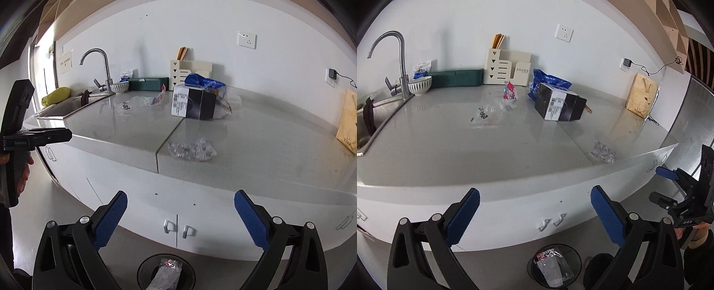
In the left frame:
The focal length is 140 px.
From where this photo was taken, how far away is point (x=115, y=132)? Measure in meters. 0.29m
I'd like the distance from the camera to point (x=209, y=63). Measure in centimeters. 56cm
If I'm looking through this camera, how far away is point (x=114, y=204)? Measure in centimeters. 9cm
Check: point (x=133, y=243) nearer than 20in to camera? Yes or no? no
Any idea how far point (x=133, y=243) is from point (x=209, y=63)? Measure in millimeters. 1146mm
